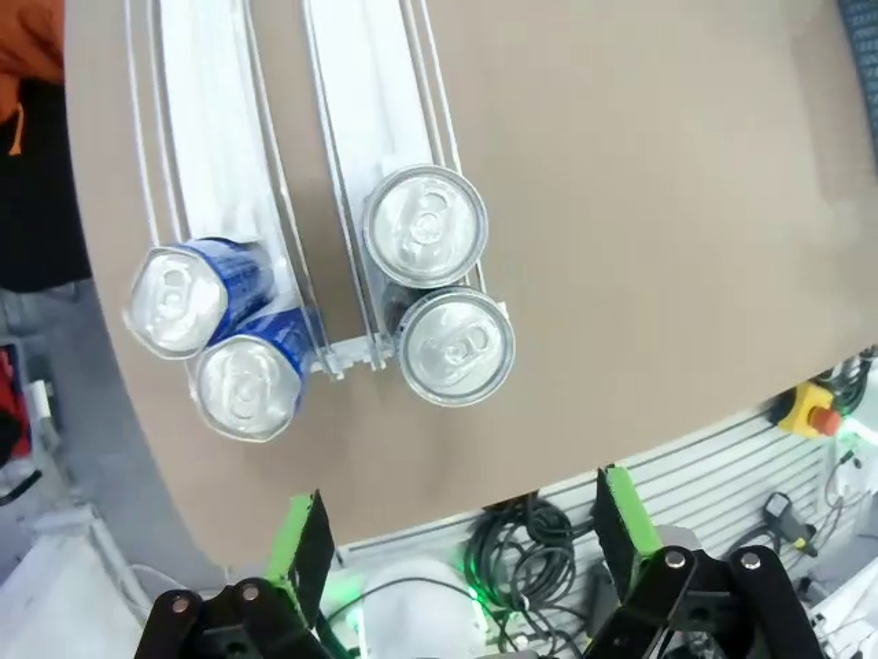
<question>Can you tell how far the can at [423, 227] is from the camera (millimetres)? Digits only.</question>
<answer>207</answer>
<question>Can you tell how far the dispenser at [366, 83] is from the camera (millimetres)? Digits only.</question>
<answer>314</answer>
<question>the can at [423, 227], width
Measure in millimetres. Digits only.</question>
<answer>54</answer>
